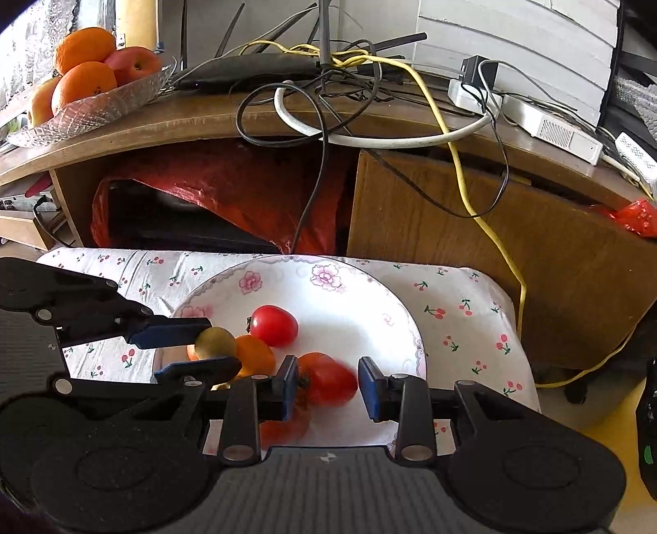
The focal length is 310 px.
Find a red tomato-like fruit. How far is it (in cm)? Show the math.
Pixel: (272, 325)
Edge pixels: (253, 313), (295, 338)
Size in the image = √((295 - 253)² + (338 - 313)²) = 49 px
Real size ≈ 3.4 cm
Depth = focal length · real size / size in the image = 310 · 3.4 / 49 = 21.5 cm
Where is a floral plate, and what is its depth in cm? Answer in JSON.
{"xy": [348, 316], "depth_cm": 22.9}
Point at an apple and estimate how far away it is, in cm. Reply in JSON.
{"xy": [131, 63], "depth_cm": 21.5}
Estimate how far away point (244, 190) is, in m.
0.323
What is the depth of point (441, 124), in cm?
19.7
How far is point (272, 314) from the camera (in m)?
0.206
